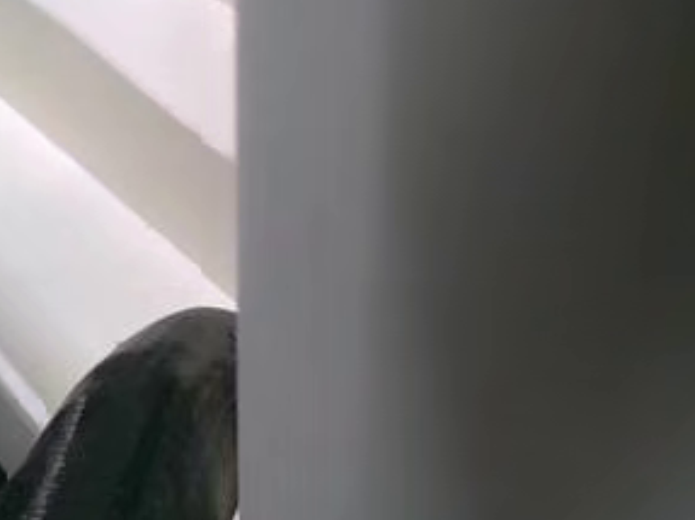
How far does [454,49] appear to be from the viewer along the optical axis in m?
0.048

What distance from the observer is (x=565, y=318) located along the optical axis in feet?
0.174

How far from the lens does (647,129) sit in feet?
0.154

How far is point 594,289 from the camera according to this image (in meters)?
0.052

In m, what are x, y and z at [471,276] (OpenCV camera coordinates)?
(0.007, 0.001, 0.054)

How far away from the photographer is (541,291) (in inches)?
2.08

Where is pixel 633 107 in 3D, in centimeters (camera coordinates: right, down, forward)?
(1.4, -0.7, 4.6)

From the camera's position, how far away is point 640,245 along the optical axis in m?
0.050

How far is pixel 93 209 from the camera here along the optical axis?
186 millimetres

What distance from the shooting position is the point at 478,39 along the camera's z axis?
48 millimetres

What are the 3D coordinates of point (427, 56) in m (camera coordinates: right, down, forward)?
(0.004, -0.010, 0.049)

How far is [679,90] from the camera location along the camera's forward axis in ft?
0.149
